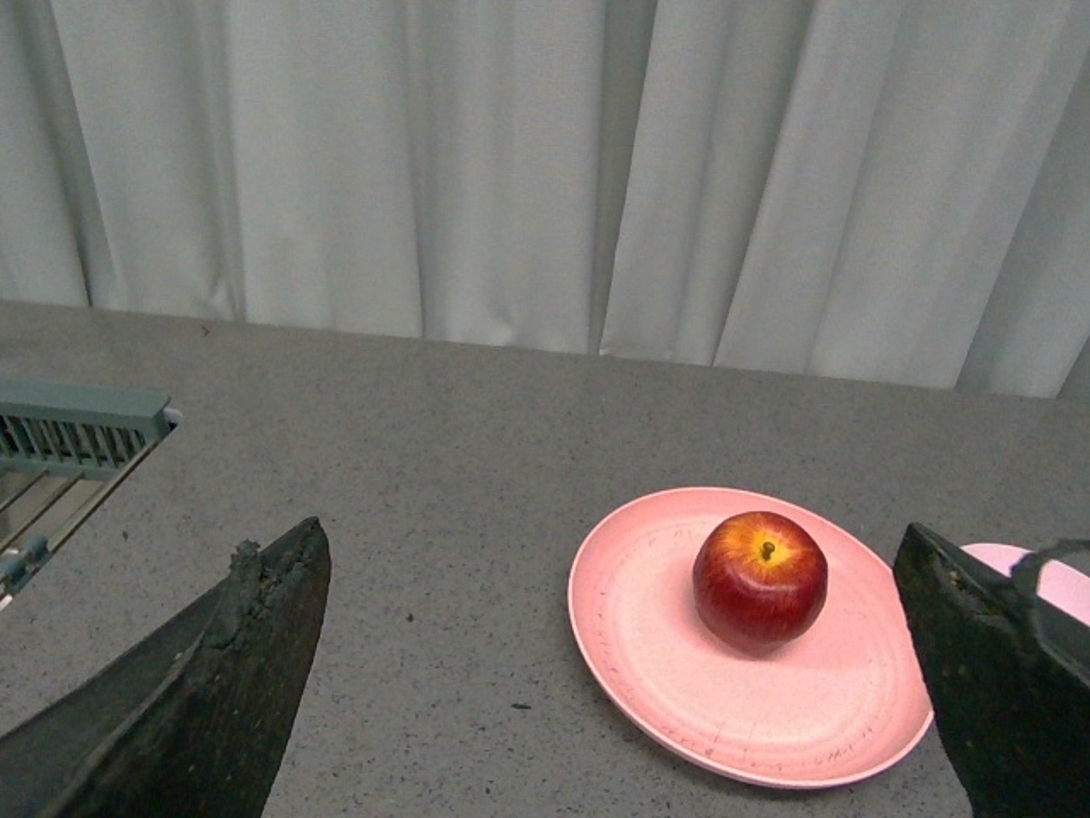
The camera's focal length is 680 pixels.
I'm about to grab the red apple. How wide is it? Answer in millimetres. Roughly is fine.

Somewhere near 82 mm.

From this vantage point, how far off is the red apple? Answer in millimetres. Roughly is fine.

Estimated at 389 mm.

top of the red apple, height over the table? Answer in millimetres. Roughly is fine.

Its top is 80 mm up.

